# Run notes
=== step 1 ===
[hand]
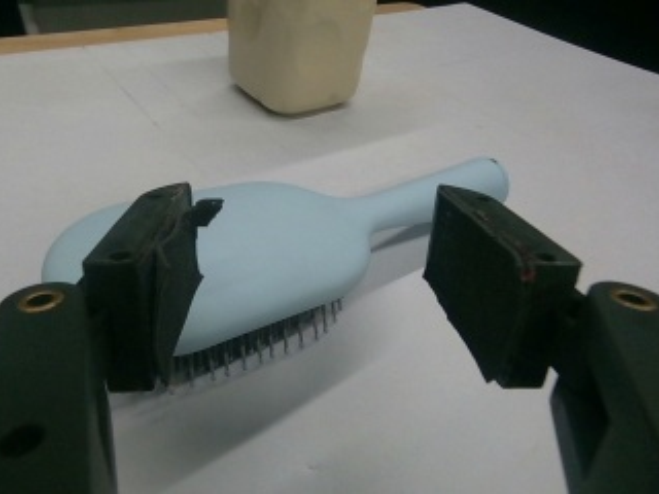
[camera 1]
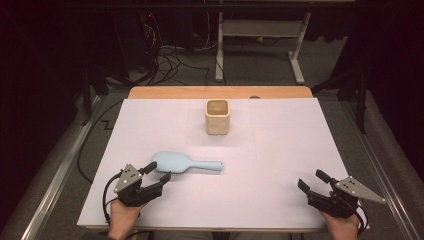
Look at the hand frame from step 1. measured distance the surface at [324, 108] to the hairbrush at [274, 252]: 205 mm
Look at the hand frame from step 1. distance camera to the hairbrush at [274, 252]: 158 mm
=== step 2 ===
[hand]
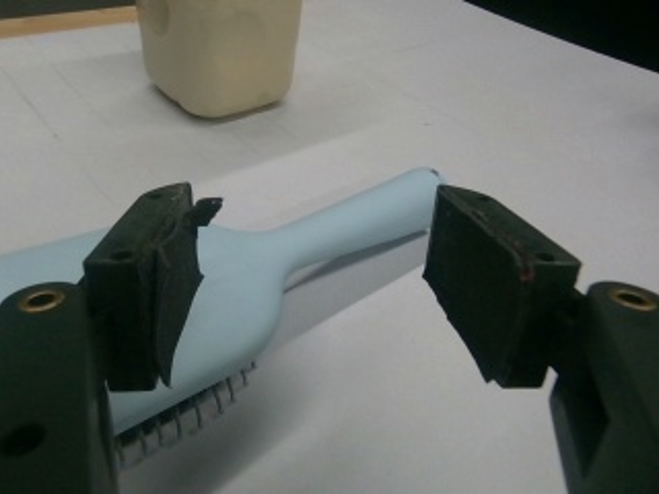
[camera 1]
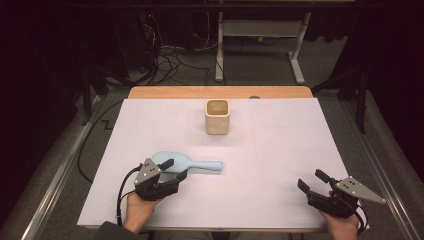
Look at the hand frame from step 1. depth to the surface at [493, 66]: 468 mm
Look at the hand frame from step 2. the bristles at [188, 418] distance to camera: 144 mm
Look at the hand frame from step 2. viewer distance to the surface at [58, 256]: 130 mm
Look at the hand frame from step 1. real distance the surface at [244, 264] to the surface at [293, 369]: 47 mm
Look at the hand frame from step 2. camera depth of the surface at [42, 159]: 226 mm
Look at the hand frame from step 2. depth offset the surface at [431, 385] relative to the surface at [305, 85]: -168 mm
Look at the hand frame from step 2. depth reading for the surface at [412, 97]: 351 mm
